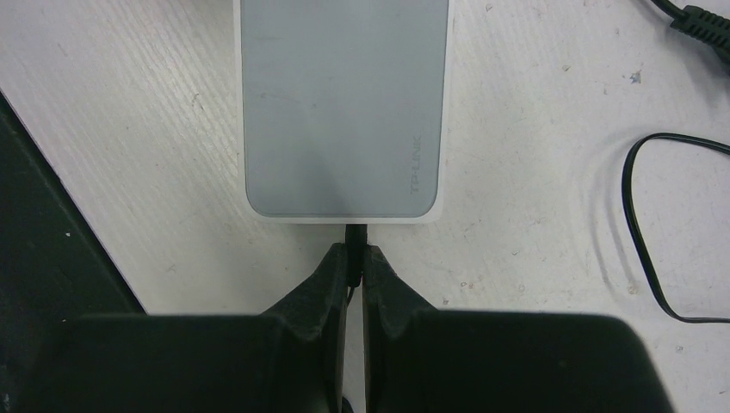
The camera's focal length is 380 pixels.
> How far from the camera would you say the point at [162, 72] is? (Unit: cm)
13.4 cm
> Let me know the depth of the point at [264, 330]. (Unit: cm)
3.7 cm
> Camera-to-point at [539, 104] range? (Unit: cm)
15.0 cm
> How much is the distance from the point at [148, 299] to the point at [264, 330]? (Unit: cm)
13.7 cm
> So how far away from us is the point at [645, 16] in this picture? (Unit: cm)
14.8 cm
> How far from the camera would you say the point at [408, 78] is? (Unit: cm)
11.9 cm
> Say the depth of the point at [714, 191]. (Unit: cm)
16.5 cm
